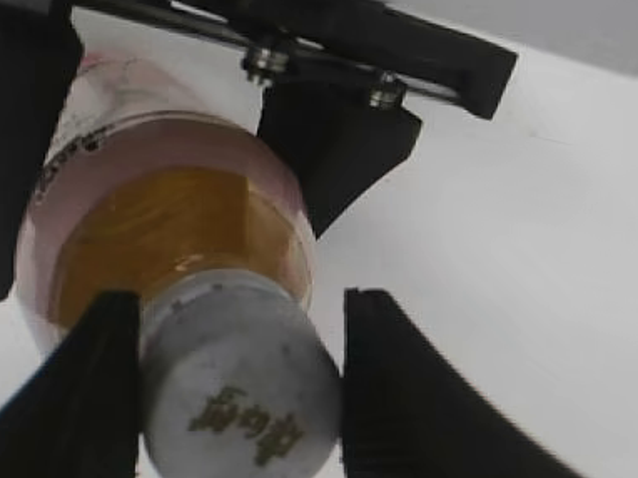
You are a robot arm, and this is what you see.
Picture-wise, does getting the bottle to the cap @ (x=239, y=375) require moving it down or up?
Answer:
down
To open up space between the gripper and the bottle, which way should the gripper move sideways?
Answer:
right
